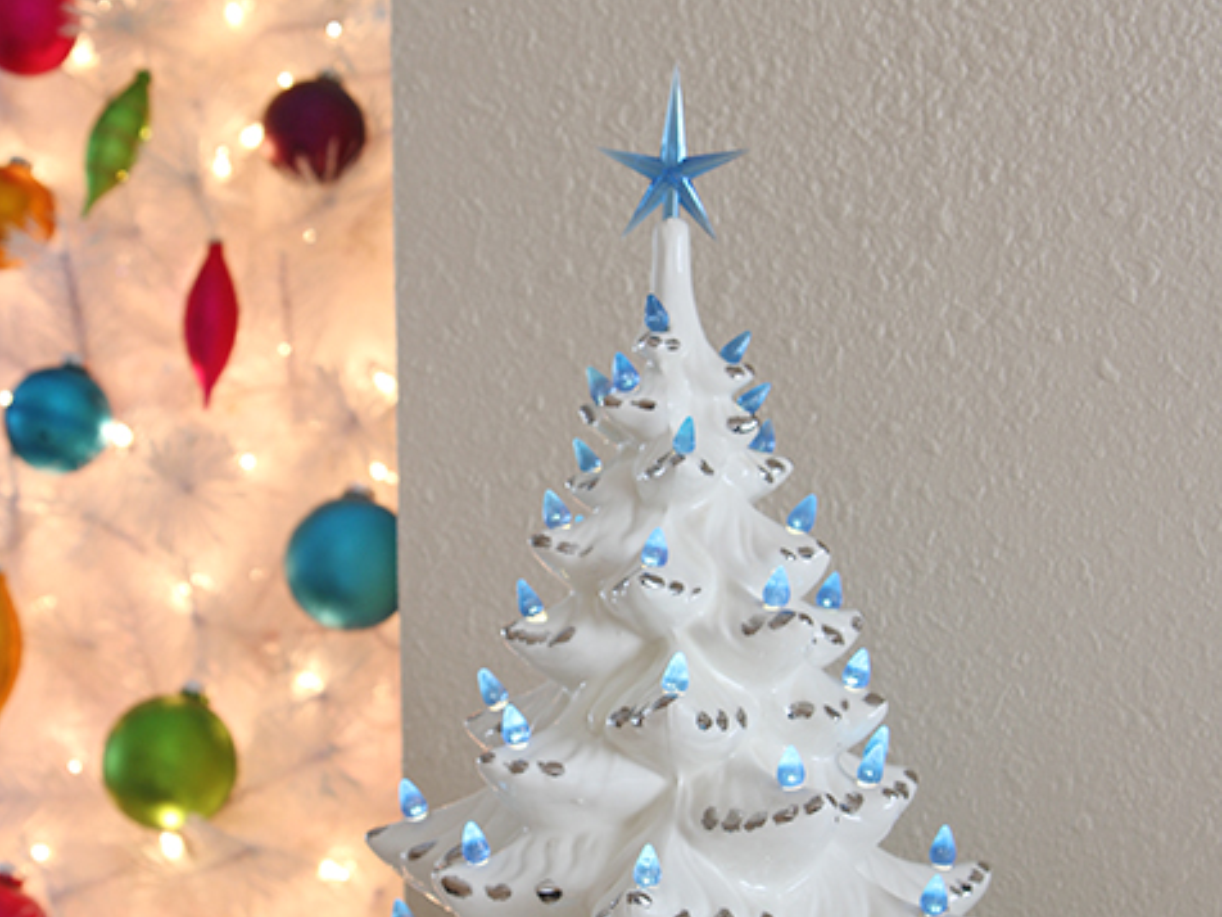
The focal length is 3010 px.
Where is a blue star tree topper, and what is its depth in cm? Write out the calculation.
Location: (673, 168)
Endpoints: (671, 214), (676, 70)
Size in the image = sqrt((676 - 671)^2 + (214 - 70)^2) = 144 px
Actual size: about 5.9 cm
Distance from the camera = focal length * actual size / size in the image = 3010 * 5.9 / 144 = 123.3 cm
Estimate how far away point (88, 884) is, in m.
1.558
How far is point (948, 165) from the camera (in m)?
1.344
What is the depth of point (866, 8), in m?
1.360
